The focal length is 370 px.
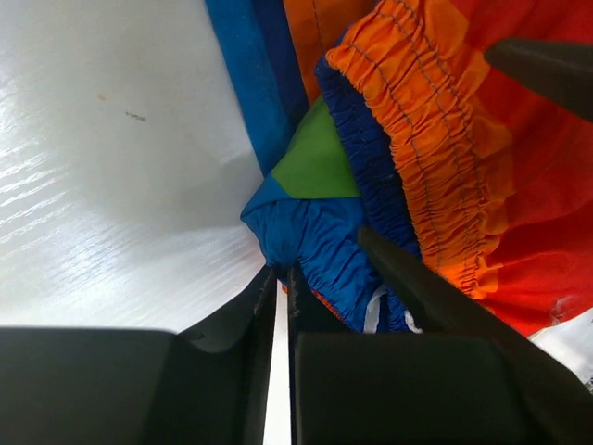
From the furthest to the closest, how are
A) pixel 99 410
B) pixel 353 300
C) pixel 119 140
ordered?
pixel 353 300 → pixel 119 140 → pixel 99 410

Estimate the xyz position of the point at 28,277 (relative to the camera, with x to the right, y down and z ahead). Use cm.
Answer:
(-9.8, 1.9, 13.2)

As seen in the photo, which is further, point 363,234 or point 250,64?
point 250,64

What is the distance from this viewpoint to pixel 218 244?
16.4 cm

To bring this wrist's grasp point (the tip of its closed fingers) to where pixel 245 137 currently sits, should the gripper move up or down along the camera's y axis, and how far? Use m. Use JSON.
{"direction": "up", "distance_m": 0.052}

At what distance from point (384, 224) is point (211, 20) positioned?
9.4 centimetres

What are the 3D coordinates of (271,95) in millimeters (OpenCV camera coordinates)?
(-10, -50, 139)

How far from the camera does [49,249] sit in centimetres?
13.0

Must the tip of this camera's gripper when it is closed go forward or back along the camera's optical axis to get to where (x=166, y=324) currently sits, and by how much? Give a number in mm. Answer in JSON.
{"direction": "forward", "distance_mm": 24}

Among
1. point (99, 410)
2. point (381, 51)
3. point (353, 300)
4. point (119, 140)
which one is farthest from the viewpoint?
point (353, 300)

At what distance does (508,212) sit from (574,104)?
61 millimetres

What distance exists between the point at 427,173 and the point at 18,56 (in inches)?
4.98

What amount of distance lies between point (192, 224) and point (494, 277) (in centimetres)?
13.4

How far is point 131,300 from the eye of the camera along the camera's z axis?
157 millimetres

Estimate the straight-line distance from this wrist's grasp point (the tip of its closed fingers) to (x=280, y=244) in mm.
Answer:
11

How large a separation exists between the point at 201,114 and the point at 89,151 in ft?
0.130

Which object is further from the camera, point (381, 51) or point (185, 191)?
point (185, 191)

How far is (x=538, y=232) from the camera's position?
152 mm

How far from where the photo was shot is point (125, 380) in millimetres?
31

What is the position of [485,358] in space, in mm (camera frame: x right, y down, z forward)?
(18, 12, 34)

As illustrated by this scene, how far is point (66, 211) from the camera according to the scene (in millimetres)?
127

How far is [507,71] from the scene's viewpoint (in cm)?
9.6

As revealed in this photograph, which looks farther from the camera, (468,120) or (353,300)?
(353,300)

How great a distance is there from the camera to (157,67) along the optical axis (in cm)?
11.8

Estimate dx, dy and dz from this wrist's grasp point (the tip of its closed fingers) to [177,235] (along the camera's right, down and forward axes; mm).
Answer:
(-44, -13, 2)

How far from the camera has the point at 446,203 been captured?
0.431 ft

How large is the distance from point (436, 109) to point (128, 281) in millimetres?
134
